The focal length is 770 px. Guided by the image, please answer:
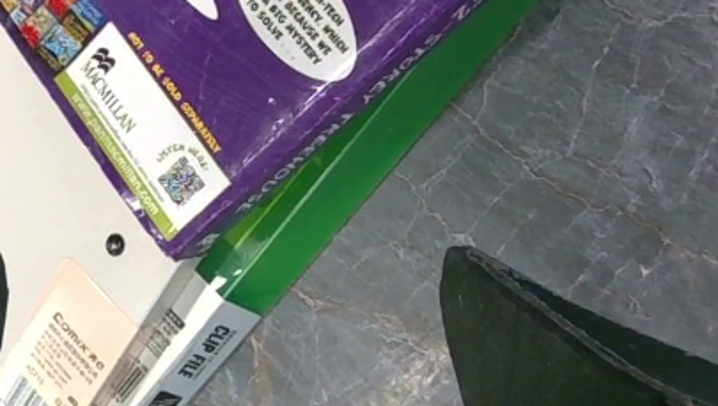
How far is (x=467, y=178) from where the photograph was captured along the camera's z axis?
0.264m

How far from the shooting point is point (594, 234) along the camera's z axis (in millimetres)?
258

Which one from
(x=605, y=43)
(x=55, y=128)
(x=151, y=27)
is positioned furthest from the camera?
(x=55, y=128)

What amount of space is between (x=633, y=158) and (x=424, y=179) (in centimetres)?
6.4

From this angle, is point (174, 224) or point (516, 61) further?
point (516, 61)

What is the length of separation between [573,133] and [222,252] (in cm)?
12.3

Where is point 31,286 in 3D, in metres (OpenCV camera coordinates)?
(-0.124, 0.032, 0.276)

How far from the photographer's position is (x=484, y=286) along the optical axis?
131mm

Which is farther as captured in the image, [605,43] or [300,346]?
[300,346]

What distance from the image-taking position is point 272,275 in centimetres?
27.6

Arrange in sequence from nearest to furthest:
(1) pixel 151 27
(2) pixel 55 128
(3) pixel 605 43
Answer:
(1) pixel 151 27, (3) pixel 605 43, (2) pixel 55 128

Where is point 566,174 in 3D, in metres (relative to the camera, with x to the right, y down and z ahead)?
(0.064, -0.009, 0.257)

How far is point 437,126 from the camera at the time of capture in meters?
0.264

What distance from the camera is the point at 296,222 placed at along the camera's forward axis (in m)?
0.267

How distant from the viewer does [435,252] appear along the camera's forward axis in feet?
0.884

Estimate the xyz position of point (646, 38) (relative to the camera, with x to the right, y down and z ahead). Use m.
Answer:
(0.085, -0.050, 0.247)

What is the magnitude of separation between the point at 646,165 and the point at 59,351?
20.9 cm

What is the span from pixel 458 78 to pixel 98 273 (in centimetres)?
14.1

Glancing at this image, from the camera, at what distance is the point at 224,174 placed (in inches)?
8.79

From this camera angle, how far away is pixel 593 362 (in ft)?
0.310

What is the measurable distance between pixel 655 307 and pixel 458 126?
0.082 m

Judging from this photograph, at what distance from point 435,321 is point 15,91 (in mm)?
177

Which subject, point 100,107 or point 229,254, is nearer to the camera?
point 100,107
